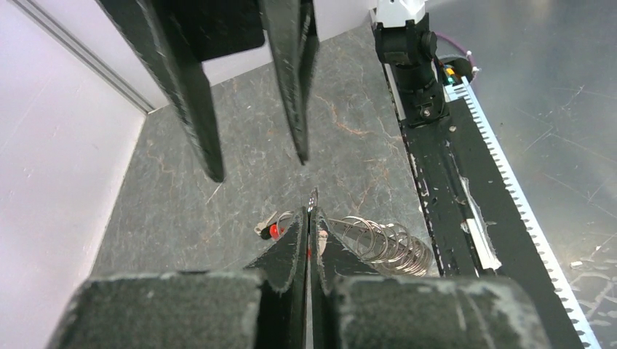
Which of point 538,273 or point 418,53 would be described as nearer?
point 538,273

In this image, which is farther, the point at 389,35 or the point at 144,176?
the point at 144,176

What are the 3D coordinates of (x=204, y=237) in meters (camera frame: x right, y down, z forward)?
(-0.210, 0.119, 0.603)

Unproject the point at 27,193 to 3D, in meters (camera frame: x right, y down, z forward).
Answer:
(-0.584, 0.035, 0.635)

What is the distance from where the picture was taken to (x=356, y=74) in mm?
677

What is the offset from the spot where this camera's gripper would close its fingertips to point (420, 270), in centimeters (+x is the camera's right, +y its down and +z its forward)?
(14.4, 10.8, 26.8)

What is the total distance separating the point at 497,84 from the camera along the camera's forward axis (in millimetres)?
523

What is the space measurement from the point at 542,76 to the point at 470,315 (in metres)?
0.608

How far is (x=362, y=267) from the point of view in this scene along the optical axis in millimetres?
80

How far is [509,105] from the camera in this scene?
49.4cm

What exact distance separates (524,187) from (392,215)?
180 mm

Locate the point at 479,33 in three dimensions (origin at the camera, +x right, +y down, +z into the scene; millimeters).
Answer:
(318, -273, 599)

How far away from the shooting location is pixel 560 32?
528 mm

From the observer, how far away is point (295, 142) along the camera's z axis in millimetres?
143

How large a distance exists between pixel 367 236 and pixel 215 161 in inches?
14.29

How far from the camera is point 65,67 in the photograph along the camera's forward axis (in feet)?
2.549

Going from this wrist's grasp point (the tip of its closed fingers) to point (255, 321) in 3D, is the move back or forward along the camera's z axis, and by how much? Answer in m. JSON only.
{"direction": "back", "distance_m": 0.116}

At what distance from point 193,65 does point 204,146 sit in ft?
0.142

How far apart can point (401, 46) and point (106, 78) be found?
825 millimetres

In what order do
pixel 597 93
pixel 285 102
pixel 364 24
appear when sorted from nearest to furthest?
pixel 285 102, pixel 597 93, pixel 364 24

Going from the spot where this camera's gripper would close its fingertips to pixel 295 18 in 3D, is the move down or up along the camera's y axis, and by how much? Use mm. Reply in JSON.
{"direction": "up", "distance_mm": 82}

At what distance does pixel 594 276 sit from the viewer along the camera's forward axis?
1.129 ft

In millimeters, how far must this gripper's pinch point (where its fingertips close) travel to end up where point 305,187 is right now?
420

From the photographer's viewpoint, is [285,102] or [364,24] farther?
[364,24]

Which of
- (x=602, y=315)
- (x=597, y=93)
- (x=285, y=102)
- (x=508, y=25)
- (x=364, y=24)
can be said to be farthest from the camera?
(x=364, y=24)

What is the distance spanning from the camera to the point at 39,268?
62.0 centimetres

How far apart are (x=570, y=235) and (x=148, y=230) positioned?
2.401 feet
